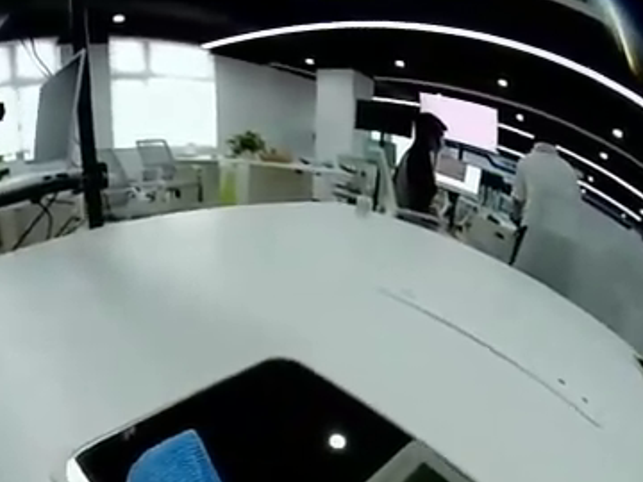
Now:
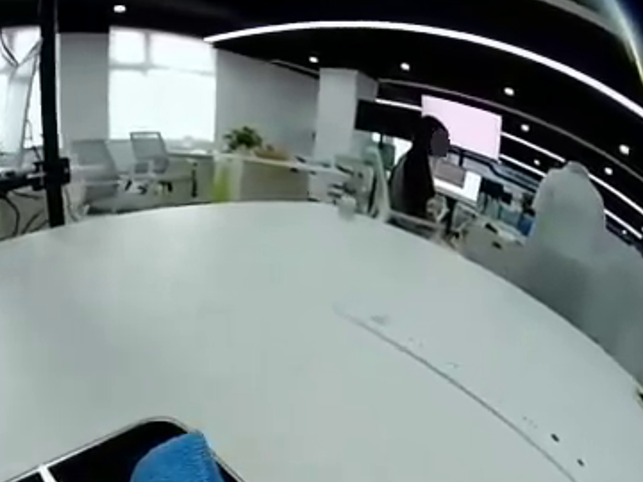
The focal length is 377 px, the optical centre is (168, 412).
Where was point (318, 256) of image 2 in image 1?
[347, 247]
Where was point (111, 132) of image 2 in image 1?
[116, 141]
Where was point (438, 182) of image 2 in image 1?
[440, 177]
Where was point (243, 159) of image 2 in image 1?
[249, 163]
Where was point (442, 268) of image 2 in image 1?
[451, 256]
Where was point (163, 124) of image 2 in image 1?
[166, 131]
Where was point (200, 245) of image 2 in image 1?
[246, 239]
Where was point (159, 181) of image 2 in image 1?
[168, 187]
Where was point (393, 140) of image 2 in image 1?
[393, 137]
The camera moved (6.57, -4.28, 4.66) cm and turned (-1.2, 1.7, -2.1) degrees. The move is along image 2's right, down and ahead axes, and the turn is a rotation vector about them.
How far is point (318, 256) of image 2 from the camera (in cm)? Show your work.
In image 1: (347, 247)
Lens distortion: too large to triangulate
Depth by eye ≈ 43.9 cm
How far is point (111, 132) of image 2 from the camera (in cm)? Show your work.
In image 1: (116, 141)
Lens distortion: too large to triangulate
Depth by eye ≈ 356.1 cm
